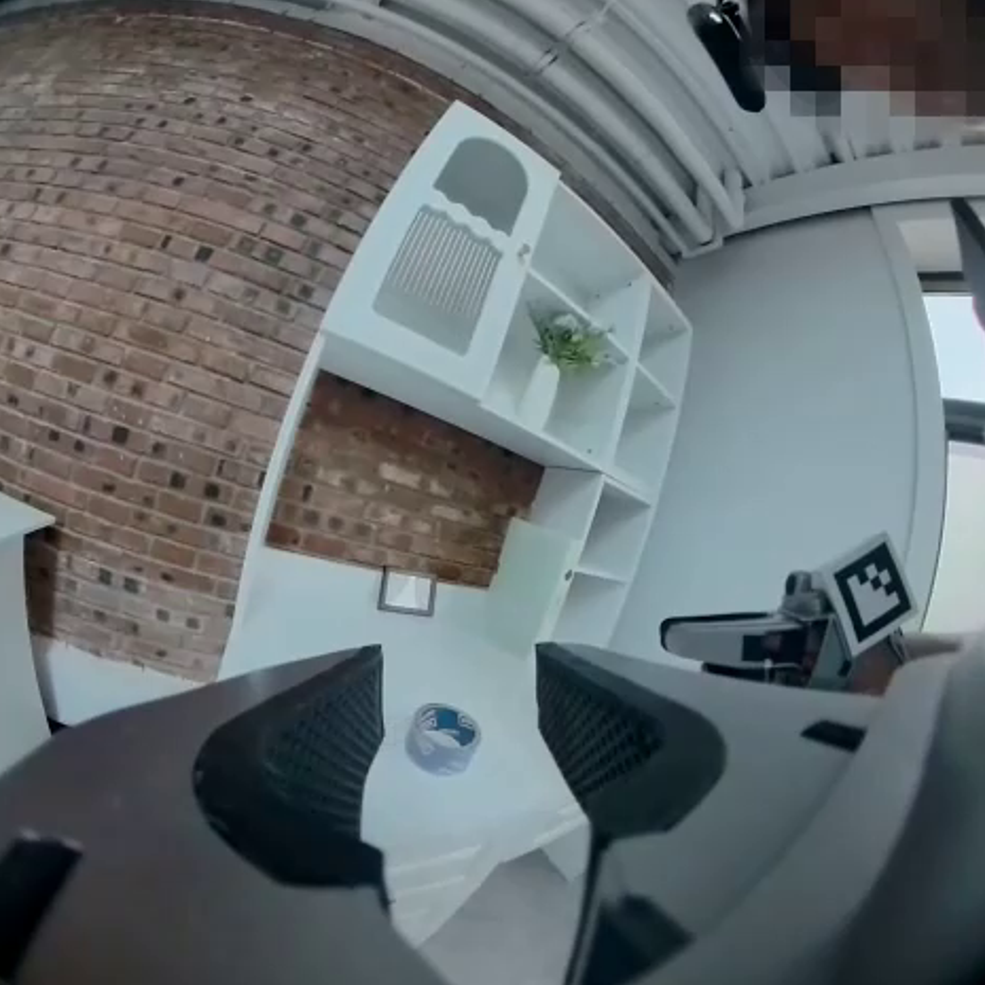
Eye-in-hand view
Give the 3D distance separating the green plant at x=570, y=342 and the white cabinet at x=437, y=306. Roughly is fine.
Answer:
34 centimeters
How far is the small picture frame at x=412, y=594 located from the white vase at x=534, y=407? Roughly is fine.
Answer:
58 centimeters
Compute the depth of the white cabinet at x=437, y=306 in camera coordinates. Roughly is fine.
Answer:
53 centimeters
